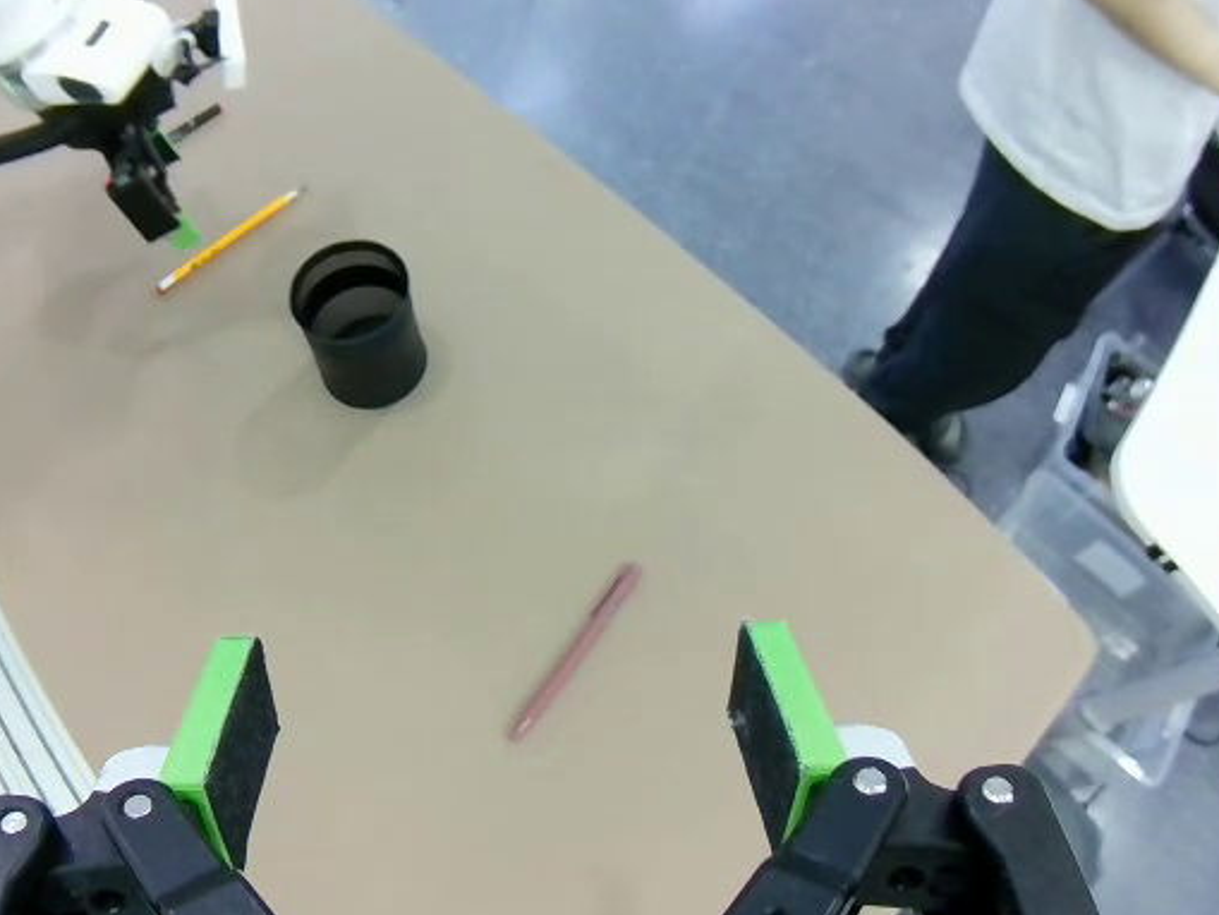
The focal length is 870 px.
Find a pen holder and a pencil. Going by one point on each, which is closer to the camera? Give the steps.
Pen holder: pixel (374, 353), depth ≈ 57.3 cm
Pencil: pixel (279, 204), depth ≈ 73.1 cm
Compare the depths: 57.3 < 73.1
Answer: pen holder
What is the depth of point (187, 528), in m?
0.604
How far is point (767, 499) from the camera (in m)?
0.588
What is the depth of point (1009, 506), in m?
1.506
